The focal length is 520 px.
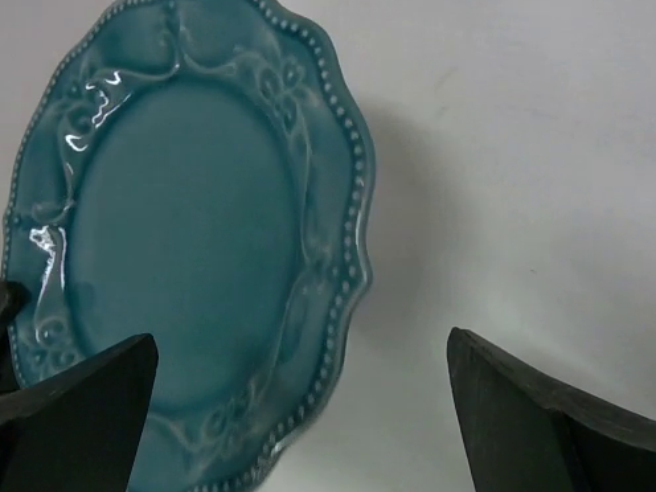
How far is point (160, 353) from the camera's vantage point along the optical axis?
197 millimetres

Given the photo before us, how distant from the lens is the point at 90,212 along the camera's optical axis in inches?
9.11

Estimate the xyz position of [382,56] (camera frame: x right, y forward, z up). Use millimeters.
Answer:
(29, 280, 99)

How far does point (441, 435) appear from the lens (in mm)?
217

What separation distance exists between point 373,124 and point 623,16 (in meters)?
0.125

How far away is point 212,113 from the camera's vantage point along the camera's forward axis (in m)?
0.192

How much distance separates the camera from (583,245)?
0.593ft

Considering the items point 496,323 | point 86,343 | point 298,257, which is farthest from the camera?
point 86,343

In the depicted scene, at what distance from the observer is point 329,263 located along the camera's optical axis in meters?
0.146

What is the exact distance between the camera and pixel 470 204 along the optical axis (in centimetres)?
22.2

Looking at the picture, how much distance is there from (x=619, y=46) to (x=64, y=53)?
483 mm

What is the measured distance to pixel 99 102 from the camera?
0.741ft

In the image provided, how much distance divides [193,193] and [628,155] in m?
0.151

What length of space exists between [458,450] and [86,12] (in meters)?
0.496

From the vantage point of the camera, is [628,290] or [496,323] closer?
[628,290]

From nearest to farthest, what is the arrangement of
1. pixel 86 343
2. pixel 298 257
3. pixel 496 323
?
pixel 298 257, pixel 496 323, pixel 86 343

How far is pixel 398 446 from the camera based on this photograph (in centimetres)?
23.4

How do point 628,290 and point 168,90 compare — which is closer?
point 628,290

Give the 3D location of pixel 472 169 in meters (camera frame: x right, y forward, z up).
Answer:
(0.061, 0.224, 0.032)

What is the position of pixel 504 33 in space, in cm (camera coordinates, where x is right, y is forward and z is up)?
(7.3, 22.0, 8.7)

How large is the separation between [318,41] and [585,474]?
0.126 m

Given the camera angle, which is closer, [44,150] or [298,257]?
[298,257]

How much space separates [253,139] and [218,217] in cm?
3.1
